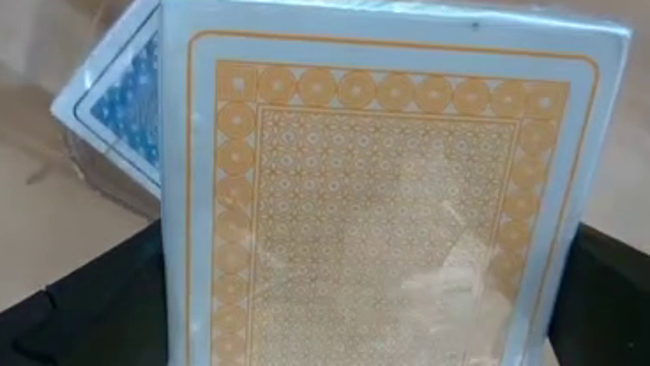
| distance camera to the surface at (177, 349) | 0.097 m |
| the surface at (368, 290) depth from viewpoint | 0.097 m |
| camera range to the surface at (159, 338) | 0.091 m |
| measured distance the surface at (177, 349) to the surface at (456, 276) | 0.048 m |
| the surface at (113, 359) depth value | 0.074 m |
| spatial distance the surface at (113, 359) to the surface at (301, 82) | 0.045 m |
